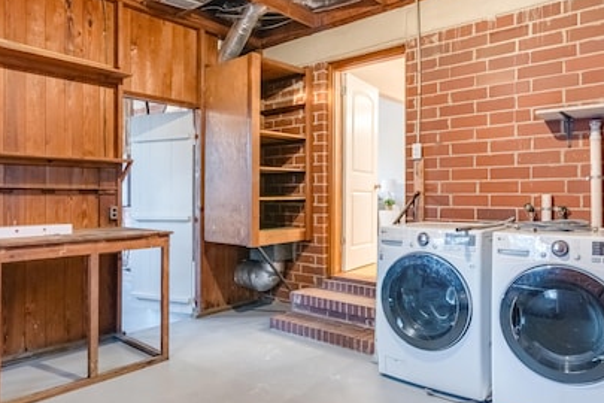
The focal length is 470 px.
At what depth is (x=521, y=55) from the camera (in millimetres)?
3063

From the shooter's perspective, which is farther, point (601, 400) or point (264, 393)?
point (264, 393)

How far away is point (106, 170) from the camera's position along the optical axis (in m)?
3.69

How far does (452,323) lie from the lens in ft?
8.39

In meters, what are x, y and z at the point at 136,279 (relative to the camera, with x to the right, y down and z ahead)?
(-1.74, 0.82, 5.00)

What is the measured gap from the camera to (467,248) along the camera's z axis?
98.3 inches

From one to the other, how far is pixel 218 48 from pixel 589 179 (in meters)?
3.34

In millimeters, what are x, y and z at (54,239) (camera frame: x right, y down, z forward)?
(-1406, 215, 2712)

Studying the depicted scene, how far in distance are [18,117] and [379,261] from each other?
2.60m

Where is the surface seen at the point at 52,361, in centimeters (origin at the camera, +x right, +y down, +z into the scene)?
(-168, 109, 325)

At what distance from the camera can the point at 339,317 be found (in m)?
3.72

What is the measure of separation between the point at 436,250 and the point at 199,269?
8.13ft

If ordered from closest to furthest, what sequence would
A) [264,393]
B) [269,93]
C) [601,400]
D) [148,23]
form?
[601,400] → [264,393] → [148,23] → [269,93]

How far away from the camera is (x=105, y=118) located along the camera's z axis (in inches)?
144

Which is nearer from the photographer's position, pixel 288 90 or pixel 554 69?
pixel 554 69

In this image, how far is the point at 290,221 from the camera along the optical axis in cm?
461

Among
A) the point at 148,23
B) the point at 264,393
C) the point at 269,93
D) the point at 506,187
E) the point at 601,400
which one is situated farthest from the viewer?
the point at 269,93

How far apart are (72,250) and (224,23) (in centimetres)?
265

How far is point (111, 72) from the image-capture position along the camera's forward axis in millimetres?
3454

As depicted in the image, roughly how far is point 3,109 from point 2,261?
4.00 ft

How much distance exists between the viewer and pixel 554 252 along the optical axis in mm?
2195

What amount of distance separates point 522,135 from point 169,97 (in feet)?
9.40

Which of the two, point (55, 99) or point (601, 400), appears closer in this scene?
point (601, 400)
